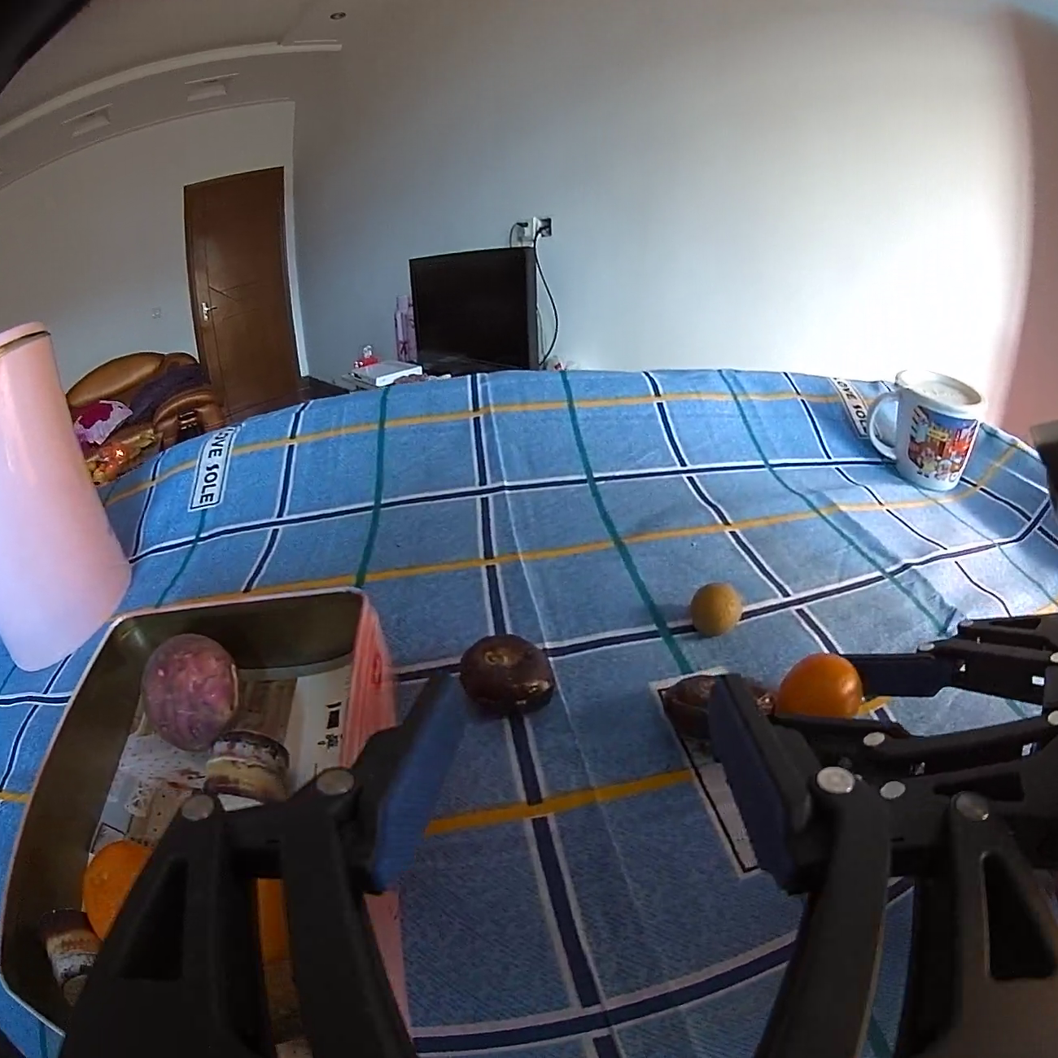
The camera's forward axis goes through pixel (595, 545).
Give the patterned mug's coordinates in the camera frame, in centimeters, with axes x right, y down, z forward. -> (31.6, -12.8, 34.7)
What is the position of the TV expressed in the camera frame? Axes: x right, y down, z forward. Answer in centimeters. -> (-40.1, -92.3, 161.2)
